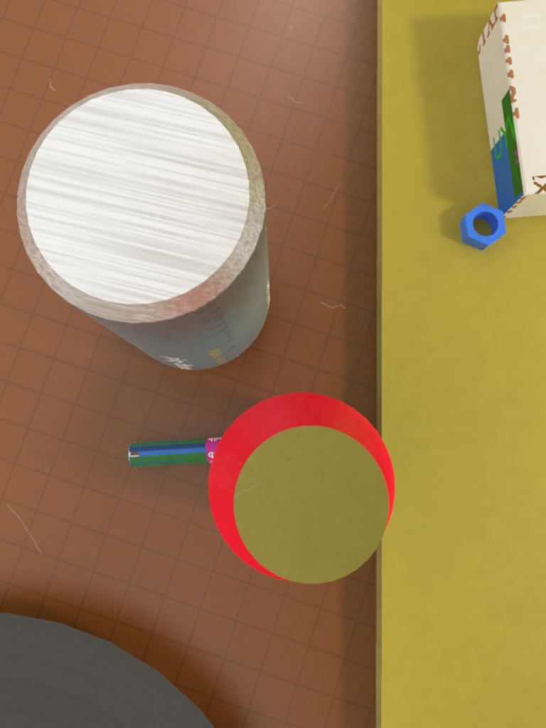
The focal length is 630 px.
Between the can located at (x=151, y=222) and the bottle located at (x=302, y=488), the distance is 8.2 cm.
A straight line from the spot at pixel (x=517, y=305) to the nut located at (x=488, y=216) would be 4.0 cm long.
Going straight from the battery located at (x=172, y=452) to the spot at pixel (x=425, y=149) covers 17.1 cm.
Along the camera's viewing axis, the bottle located at (x=302, y=488) is 12.3 cm out.
The depth of the battery located at (x=172, y=452) is 26.7 cm.
The can located at (x=151, y=222) lies at roughly 16.3 cm from the camera.
